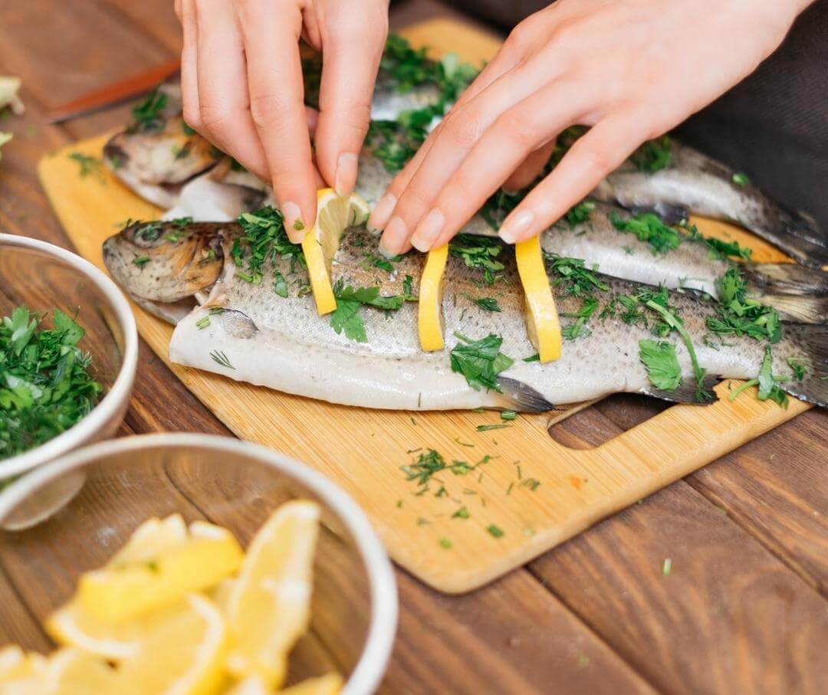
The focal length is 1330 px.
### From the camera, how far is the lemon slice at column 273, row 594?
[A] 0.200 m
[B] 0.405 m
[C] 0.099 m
[B] 0.405 m

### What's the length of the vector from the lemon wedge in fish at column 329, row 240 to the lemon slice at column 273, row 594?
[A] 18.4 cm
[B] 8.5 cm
[A] 18.4 cm

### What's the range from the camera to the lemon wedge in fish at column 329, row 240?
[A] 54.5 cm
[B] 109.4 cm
[A] 54.5 cm

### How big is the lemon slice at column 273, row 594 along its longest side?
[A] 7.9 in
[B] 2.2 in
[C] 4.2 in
[B] 2.2 in

